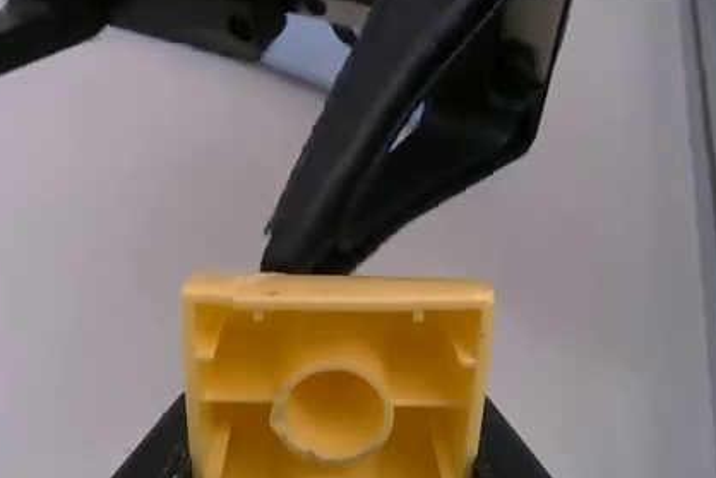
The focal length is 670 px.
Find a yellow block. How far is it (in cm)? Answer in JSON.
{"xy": [338, 386], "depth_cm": 7.6}
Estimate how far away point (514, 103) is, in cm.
13.4
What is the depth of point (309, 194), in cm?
9.2
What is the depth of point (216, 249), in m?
0.37
